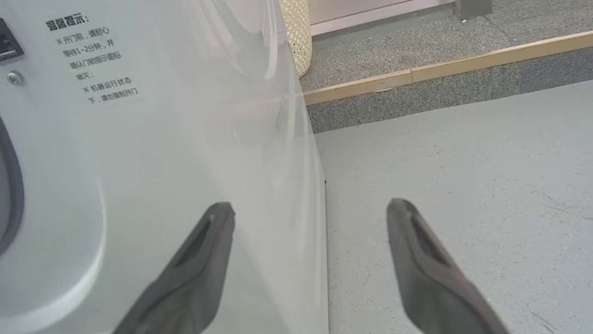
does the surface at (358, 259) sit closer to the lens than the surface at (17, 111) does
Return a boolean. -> false
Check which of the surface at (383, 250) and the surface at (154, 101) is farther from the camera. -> the surface at (383, 250)
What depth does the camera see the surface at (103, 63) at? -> 20.9 cm
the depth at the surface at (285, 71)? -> 55.6 cm
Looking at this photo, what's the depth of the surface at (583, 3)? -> 92.4 cm
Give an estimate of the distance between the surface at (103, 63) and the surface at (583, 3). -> 113.6 cm
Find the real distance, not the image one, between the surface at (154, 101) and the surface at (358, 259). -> 50.1 cm
